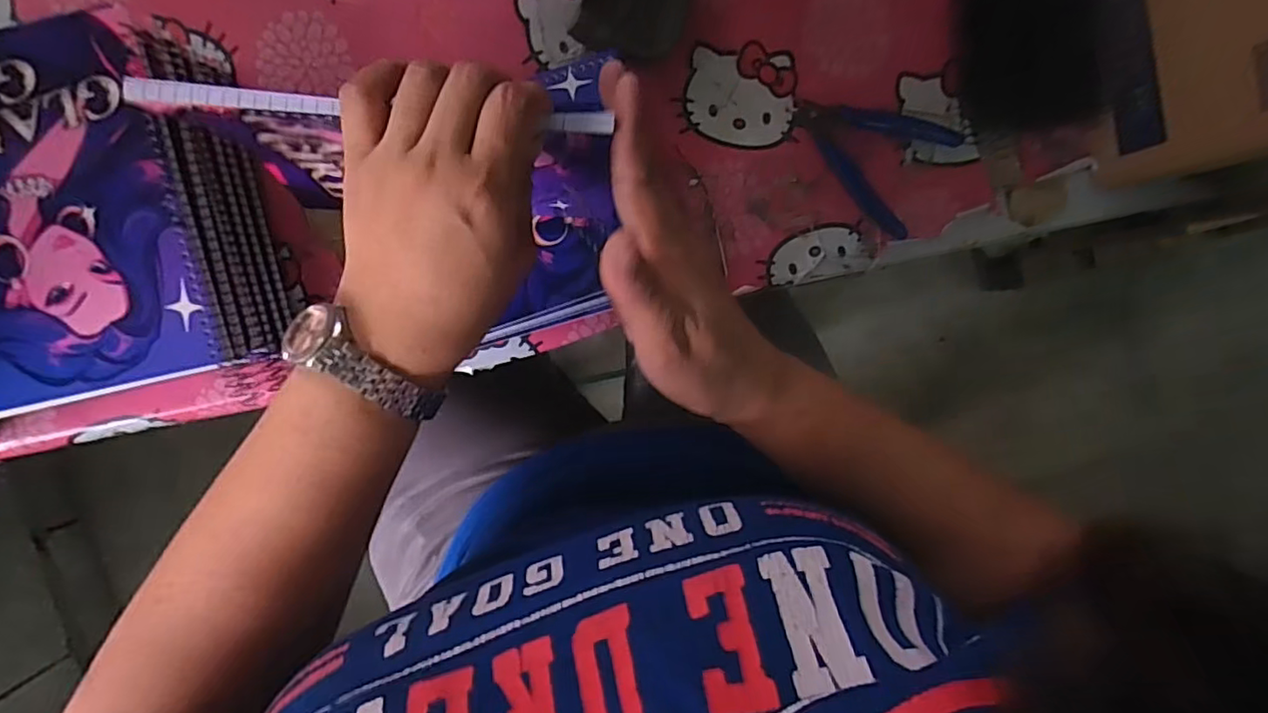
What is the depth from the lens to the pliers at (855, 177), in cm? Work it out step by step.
Opposite edges: (794, 113), (966, 139)
Physical span across the line of sight ~ 12.5 cm
Span in pixels = sqrt((966 - 794)**2 + (139 - 113)**2) = 174 px
Focal length ~ 590 px
Depth = focal length * physical span / span in pixels = 590 * 12.5 / 174 = 42.4 cm
